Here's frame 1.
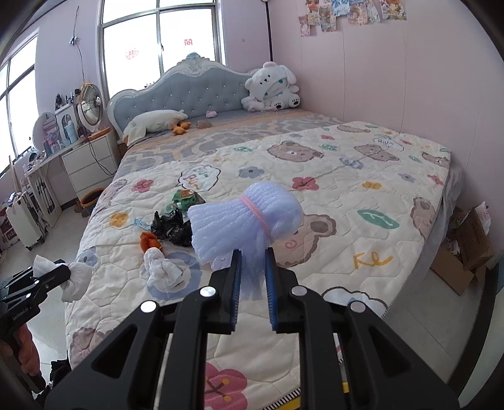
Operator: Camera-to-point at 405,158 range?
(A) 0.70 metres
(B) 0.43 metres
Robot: A
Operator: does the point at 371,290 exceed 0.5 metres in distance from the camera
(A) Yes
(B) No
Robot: B
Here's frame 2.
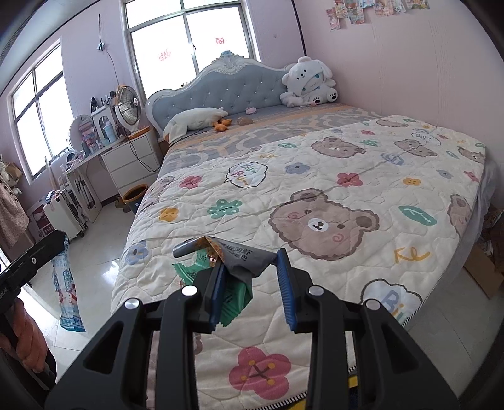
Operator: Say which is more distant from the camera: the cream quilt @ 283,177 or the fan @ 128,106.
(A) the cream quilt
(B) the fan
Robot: B
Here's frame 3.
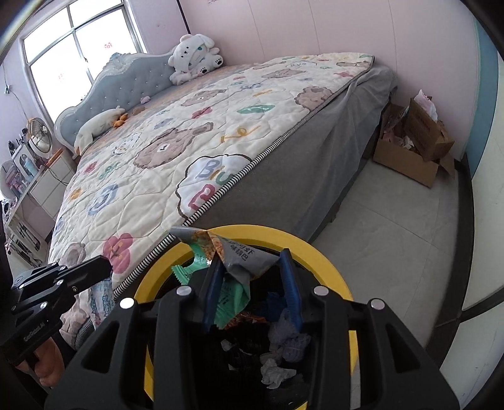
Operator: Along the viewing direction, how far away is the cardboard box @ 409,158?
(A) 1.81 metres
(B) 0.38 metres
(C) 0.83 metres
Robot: C
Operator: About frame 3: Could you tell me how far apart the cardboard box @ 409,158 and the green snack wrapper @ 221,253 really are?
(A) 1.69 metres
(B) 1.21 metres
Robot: B
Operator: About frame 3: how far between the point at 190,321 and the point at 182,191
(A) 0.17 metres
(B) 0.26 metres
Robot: B
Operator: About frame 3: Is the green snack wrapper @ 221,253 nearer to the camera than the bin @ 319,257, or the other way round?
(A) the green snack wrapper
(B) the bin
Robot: A
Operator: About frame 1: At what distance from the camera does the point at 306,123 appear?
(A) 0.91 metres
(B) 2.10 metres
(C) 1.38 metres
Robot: C
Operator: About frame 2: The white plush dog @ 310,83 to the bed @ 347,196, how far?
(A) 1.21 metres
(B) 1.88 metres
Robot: B
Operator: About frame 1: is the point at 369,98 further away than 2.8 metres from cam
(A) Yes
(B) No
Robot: B
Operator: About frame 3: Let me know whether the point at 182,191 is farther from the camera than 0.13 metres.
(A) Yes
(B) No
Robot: A
